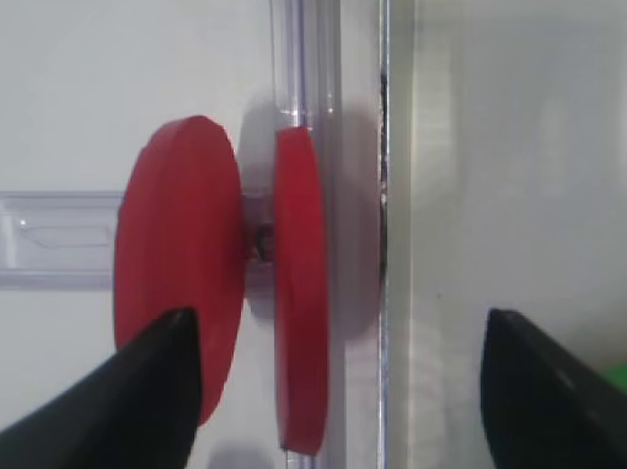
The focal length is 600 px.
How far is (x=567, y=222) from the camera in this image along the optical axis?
193mm

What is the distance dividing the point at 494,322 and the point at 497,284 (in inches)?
3.77

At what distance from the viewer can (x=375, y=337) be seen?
0.692 feet

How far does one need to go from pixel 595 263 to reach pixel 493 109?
6.0cm

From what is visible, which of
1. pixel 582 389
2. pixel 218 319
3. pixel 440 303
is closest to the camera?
pixel 582 389

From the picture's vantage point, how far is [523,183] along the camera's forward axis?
192 mm

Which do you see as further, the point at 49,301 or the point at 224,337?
the point at 49,301

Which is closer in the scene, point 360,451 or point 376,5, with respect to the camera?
point 376,5

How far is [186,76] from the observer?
0.199m

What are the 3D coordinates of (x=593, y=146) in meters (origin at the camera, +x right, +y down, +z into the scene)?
(0.088, -0.028, 0.186)

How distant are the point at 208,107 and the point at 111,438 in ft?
0.453

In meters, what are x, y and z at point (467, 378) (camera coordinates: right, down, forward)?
(0.053, 0.049, 0.210)

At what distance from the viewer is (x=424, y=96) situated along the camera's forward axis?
0.624 ft

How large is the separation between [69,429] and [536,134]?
159 millimetres

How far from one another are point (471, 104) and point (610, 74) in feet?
0.139

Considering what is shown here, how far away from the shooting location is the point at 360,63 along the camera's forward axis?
0.191m

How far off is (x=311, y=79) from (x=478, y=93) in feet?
0.177

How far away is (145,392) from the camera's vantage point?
93 millimetres

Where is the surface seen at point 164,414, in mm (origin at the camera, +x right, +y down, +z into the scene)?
(-24, 29, 102)

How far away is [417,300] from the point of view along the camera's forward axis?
0.675ft

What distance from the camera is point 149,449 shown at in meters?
0.096

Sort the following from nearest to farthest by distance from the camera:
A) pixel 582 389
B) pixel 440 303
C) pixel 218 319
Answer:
pixel 582 389
pixel 218 319
pixel 440 303

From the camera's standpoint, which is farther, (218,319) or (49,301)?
(49,301)
